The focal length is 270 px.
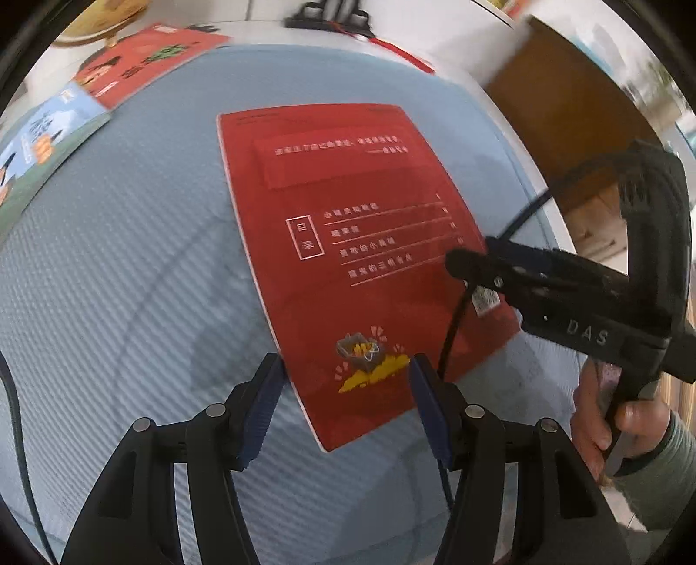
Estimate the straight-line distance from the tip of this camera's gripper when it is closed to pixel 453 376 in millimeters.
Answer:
68

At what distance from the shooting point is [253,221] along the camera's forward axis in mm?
133

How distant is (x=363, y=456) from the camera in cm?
11.9

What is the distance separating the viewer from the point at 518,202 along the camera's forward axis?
0.762 feet

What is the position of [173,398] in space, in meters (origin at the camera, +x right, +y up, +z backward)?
(-0.081, -0.051, -0.100)

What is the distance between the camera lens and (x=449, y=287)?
15.7cm

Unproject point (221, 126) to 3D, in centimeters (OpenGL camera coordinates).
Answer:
(-8.5, 11.2, -14.4)

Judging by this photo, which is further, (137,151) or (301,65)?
(301,65)

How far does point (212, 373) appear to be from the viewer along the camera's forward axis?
0.361 ft

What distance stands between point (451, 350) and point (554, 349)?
0.134 metres

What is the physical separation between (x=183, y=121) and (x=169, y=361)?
167mm

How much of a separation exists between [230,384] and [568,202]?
535 millimetres

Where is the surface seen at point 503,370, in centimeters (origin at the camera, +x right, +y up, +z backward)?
(11.1, -5.6, -15.8)

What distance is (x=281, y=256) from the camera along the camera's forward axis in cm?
13.2

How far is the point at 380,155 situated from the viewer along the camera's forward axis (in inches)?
6.85

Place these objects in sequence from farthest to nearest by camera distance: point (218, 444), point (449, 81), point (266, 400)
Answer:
point (449, 81) > point (266, 400) > point (218, 444)

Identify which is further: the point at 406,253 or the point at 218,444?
the point at 406,253

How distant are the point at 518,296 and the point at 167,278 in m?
0.170

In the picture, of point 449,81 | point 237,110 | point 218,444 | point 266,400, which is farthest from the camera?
point 449,81

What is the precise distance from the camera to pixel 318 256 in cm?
13.8

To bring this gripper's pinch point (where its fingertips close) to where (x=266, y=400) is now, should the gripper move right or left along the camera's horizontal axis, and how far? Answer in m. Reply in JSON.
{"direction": "left", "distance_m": 0.029}

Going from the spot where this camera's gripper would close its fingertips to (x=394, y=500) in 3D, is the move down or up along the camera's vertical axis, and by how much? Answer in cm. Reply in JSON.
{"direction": "down", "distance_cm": 8.5}

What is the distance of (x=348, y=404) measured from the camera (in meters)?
0.122

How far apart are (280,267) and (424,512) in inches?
6.66

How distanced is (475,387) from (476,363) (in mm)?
16

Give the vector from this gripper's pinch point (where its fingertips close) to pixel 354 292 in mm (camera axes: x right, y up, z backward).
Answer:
(5, 34, -7)

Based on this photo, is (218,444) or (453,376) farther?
(453,376)
